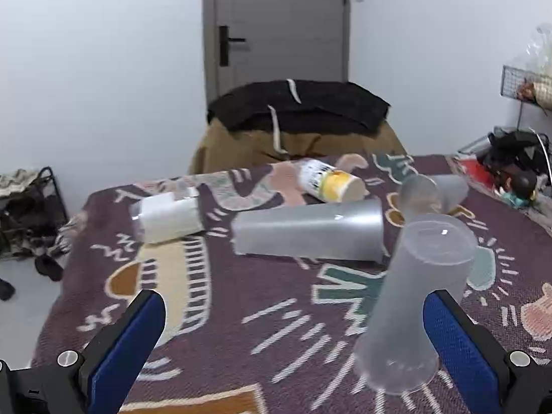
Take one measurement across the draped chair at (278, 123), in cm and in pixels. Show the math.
Physical span ≈ 48.7 cm
Opposite edges: (205, 130), (388, 113)
Span in pixels = √((388 - 205)² + (130 - 113)²) = 184 px
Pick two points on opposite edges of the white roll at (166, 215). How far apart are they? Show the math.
Physical span ≈ 7.1 cm
Opposite edges: (161, 193), (172, 240)
Span in pixels = √((172 - 161)² + (240 - 193)²) = 48 px
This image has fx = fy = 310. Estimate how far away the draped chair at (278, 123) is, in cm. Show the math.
Depth = focal length × physical span / span in pixels = 310 × 48.7 / 184 = 82.0 cm
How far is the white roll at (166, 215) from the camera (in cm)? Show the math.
Depth = focal length × physical span / span in pixels = 310 × 7.1 / 48 = 45.9 cm
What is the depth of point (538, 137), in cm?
55.6
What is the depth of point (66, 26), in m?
1.16
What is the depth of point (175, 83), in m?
1.57
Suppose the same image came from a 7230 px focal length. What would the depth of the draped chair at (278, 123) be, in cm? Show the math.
Depth = focal length × physical span / span in pixels = 7230 × 48.7 / 184 = 1913.6 cm
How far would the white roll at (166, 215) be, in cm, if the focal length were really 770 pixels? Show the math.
Depth = focal length × physical span / span in pixels = 770 × 7.1 / 48 = 113.9 cm
